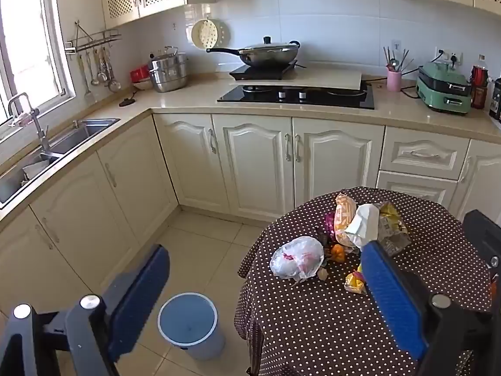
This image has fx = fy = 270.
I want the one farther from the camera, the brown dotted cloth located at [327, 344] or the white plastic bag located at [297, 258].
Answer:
white plastic bag
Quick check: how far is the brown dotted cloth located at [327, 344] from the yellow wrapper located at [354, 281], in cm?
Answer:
13.8
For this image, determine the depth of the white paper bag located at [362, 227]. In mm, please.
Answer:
521
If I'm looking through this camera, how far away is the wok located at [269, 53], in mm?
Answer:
1254
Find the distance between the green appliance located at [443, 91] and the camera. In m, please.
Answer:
0.950
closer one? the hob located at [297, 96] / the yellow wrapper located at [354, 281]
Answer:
yellow wrapper
